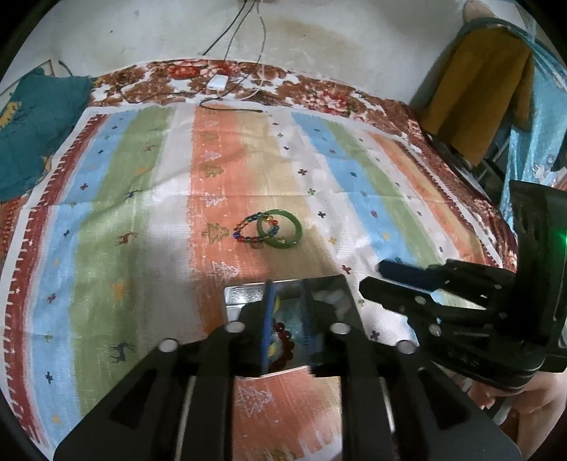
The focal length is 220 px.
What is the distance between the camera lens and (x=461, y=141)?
31.91 inches

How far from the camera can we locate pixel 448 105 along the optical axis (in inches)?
32.48

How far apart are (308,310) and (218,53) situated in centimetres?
104.3

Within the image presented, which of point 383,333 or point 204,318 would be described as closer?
point 204,318

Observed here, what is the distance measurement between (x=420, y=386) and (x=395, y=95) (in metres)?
1.484

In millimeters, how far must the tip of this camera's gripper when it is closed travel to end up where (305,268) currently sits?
192

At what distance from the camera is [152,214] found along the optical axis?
0.291m

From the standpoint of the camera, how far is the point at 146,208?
0.293 metres

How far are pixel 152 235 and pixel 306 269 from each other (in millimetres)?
234

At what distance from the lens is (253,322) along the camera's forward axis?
8.3 centimetres

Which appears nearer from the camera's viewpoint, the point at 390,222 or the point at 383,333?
the point at 383,333

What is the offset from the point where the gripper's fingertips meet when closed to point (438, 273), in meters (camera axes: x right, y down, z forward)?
(0.119, -0.004, 0.009)

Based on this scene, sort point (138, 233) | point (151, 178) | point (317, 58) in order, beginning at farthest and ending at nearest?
point (317, 58), point (151, 178), point (138, 233)

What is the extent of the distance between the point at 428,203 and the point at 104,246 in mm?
811

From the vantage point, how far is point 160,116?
0.457m

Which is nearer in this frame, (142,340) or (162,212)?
(142,340)

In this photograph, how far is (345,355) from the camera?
0.063m

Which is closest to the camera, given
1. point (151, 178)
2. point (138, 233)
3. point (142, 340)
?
point (142, 340)

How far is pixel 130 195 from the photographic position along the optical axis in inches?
11.23

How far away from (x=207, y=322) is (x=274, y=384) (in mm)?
107

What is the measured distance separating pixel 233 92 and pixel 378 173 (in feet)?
1.859

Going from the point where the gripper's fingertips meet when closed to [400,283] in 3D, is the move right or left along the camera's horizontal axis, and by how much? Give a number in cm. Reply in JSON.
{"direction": "right", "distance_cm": 9.3}

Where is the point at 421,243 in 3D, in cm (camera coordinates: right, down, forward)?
(32.1, 2.2, 44.9)

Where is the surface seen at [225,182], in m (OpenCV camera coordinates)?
(-0.112, -0.093, 0.377)

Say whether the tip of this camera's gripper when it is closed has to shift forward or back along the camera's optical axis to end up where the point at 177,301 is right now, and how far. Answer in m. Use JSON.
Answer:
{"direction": "forward", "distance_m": 0.100}

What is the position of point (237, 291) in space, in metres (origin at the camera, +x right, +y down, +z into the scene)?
(-0.048, 0.055, 0.201)

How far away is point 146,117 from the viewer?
17.39 inches
